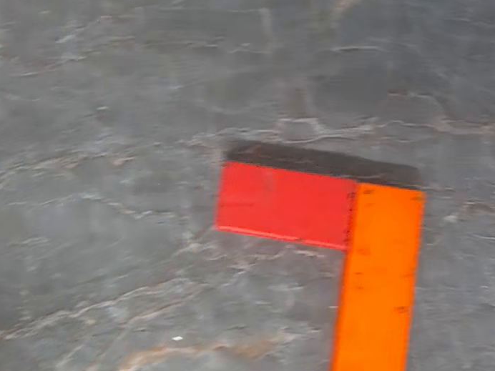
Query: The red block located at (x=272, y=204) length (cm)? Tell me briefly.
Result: Estimated 6 centimetres.
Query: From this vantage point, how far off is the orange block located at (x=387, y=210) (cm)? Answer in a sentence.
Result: I'd say 22 centimetres.
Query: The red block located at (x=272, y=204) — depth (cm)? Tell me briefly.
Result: Roughly 22 centimetres.
